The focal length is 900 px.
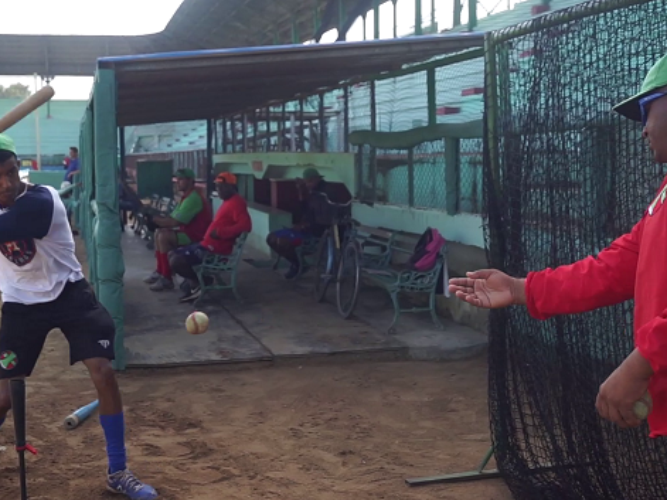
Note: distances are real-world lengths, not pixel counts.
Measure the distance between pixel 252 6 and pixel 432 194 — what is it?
13.3 metres

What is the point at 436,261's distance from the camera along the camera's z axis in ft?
27.0

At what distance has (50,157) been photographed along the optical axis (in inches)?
2078

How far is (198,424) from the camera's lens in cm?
589

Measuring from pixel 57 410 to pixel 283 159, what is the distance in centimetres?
855

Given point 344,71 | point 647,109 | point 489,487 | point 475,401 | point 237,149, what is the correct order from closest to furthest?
point 647,109, point 489,487, point 475,401, point 344,71, point 237,149

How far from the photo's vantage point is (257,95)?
13.4 m

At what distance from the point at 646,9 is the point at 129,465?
3.57 metres

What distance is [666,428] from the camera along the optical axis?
2.19 meters

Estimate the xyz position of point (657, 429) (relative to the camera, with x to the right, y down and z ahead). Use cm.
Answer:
(81, 45, 223)

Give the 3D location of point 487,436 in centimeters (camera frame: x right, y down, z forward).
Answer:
(96, 116, 553)

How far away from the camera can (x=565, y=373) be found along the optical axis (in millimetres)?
3995

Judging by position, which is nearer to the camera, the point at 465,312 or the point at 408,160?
the point at 465,312

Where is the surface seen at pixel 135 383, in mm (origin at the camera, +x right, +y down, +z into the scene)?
(-1521, 1022, 6941)

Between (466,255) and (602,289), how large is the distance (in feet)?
20.6

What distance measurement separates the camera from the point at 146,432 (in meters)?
5.70

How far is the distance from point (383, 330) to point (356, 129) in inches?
180

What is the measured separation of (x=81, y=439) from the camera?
556 cm

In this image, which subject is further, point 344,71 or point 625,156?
point 344,71

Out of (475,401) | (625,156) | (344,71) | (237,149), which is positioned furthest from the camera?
(237,149)

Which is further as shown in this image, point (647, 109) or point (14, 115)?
point (14, 115)

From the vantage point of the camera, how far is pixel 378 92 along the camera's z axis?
37.6ft

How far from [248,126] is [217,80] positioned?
9176 mm
